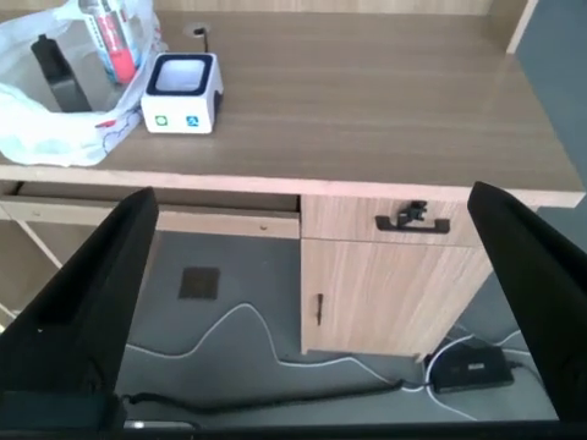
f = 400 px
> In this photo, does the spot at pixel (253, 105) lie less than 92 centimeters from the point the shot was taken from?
yes
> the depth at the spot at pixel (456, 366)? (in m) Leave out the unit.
1.081
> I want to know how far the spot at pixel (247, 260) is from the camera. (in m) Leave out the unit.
1.217
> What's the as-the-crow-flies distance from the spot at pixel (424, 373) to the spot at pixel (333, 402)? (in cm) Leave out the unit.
26.6
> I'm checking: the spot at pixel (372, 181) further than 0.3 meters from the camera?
yes
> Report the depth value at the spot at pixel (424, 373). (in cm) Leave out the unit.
109.0
